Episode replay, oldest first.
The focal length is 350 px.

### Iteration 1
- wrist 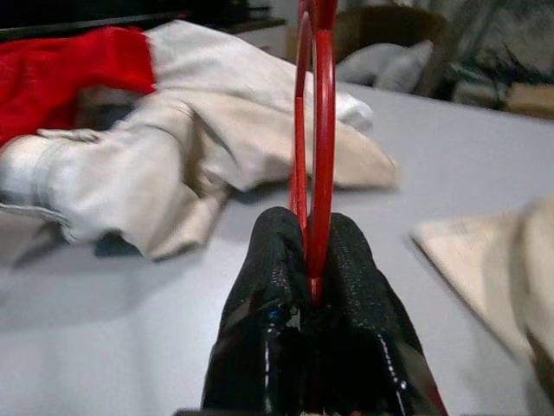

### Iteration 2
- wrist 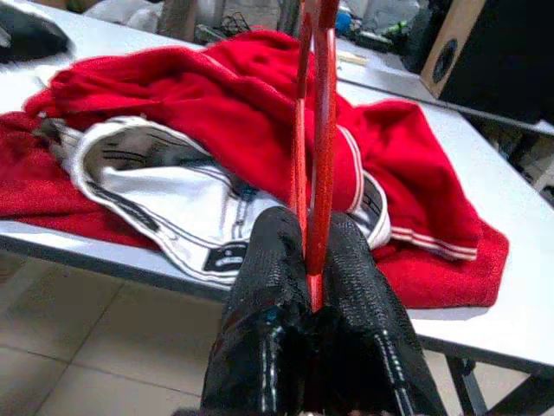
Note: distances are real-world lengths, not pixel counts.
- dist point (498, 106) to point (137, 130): 89.9 centimetres.
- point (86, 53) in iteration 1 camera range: 36.9 centimetres.
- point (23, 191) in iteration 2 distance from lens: 27.1 centimetres.
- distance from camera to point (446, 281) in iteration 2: 27.7 centimetres.
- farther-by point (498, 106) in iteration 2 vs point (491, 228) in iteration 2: 48.5 centimetres.
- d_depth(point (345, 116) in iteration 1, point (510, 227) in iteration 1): 17.2 centimetres.
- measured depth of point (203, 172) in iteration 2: 28.5 centimetres.
